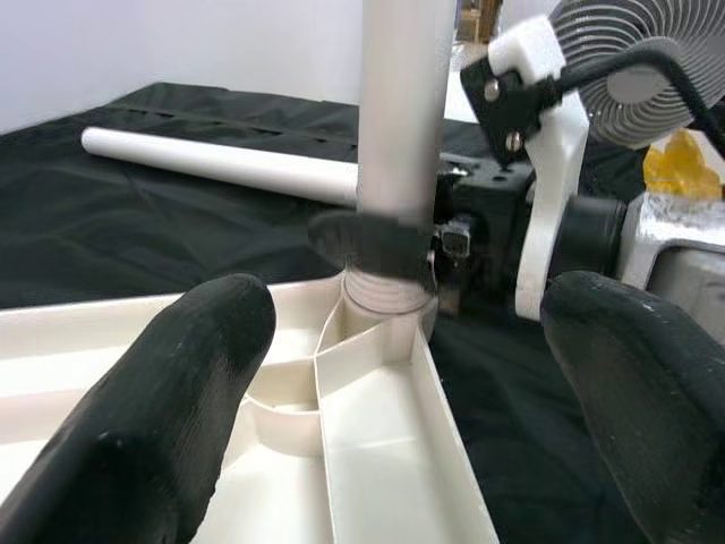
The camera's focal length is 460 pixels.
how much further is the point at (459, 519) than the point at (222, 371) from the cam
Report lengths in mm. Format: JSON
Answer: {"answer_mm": 100}
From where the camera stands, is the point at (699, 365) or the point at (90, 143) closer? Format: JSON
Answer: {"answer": "point at (699, 365)"}
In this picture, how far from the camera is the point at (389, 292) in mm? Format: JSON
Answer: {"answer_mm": 213}
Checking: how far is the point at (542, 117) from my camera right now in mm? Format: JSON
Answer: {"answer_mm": 159}
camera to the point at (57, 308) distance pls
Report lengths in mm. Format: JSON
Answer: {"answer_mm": 233}
